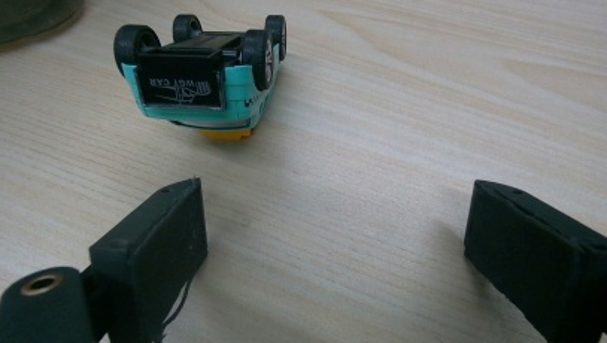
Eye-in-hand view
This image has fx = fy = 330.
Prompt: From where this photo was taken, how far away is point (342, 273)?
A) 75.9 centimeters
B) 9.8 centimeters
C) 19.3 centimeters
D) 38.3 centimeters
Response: B

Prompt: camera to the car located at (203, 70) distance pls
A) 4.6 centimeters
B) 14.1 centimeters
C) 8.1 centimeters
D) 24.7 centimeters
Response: C

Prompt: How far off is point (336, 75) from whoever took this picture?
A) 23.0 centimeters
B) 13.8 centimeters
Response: B

